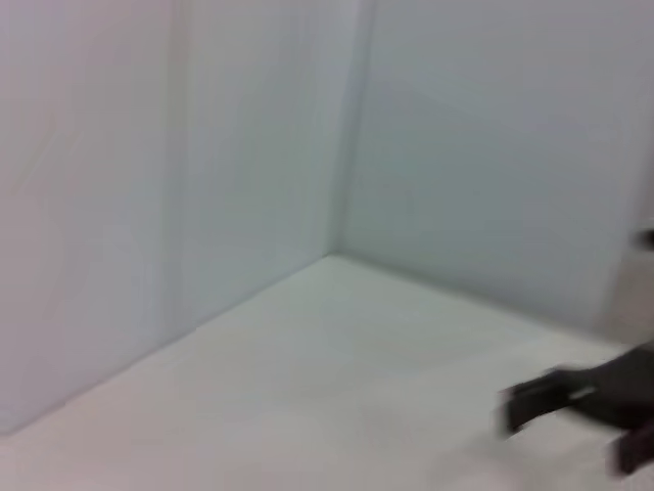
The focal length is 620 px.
checking depth order, pixel [279, 75] or pixel [53, 340] nearer the camera?
pixel [53, 340]
What depth would a depth sensor at the camera report for pixel [601, 139] (m)?
0.784 metres
Say whether pixel [638, 189] is located less than 2 metres from the camera that shot this.
yes
